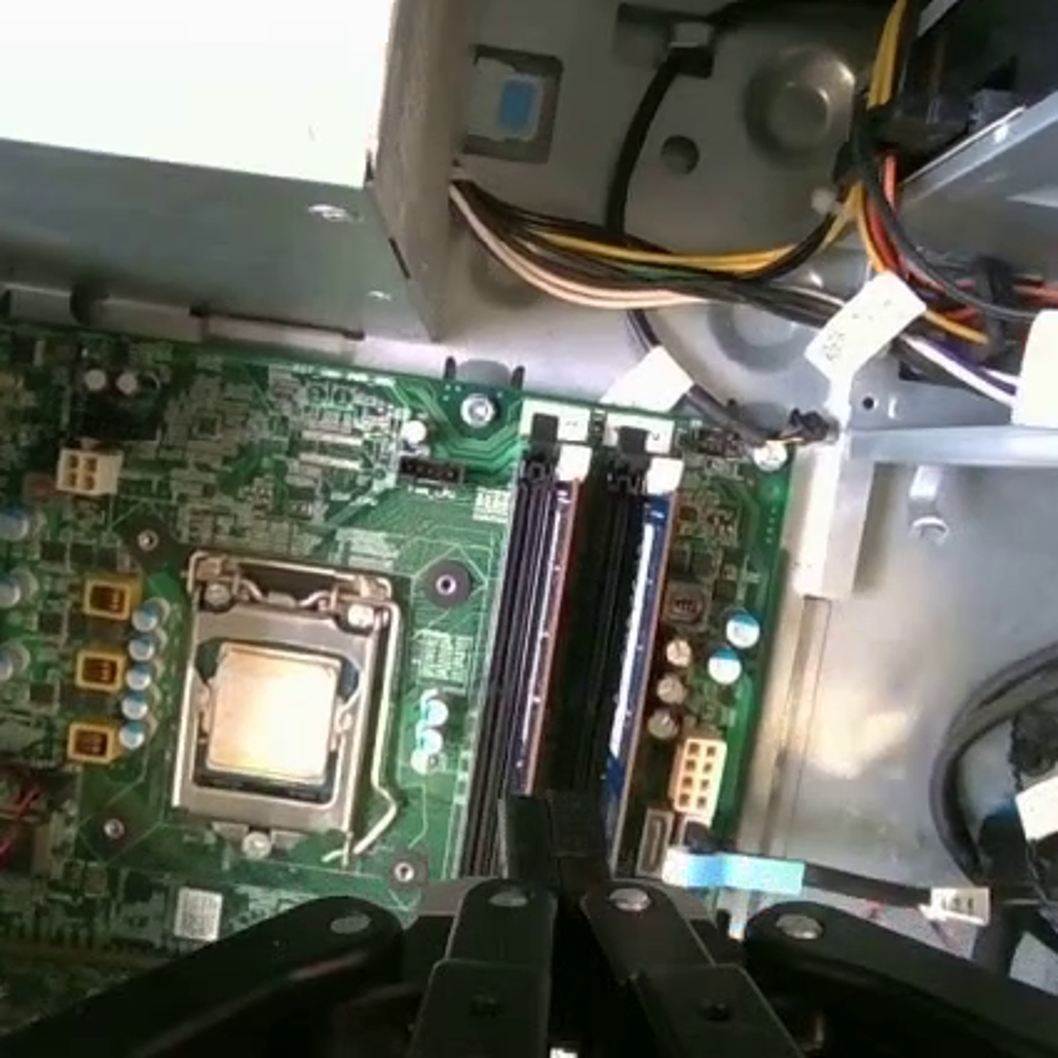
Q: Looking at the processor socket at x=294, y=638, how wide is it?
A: 5.0 cm
